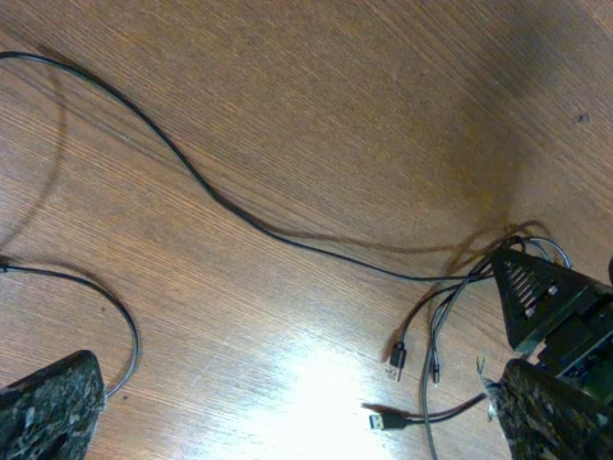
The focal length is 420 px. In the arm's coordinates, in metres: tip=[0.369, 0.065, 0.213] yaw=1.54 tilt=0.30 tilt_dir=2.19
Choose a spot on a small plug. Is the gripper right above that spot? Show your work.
Small plug: pixel (400, 353)
Spot straight below the gripper: (235, 194)
Offset right in the image ≈ 0.145 m
Offset up in the image ≈ -0.155 m
Image right, in the arm's axes = (cos(yaw), sin(yaw)) = (cos(1.54), sin(1.54)) = (0.031, 1.000)
Image up, in the arm's axes = (-sin(yaw), cos(yaw)) = (-1.000, 0.031)
Move = offset right × image right + offset up × image up = 0.145 × (0.031, 1.000) + (-0.155) × (-1.000, 0.031) = (0.159, 0.140) m
Goal = tip + move = (0.369, 0.065) + (0.159, 0.140) = (0.528, 0.205) m
Distance to move = √(0.159² + 0.140²) = 0.212 m
Lined up (within 0.02 m)? 0.212 ≥ 0.02, so no
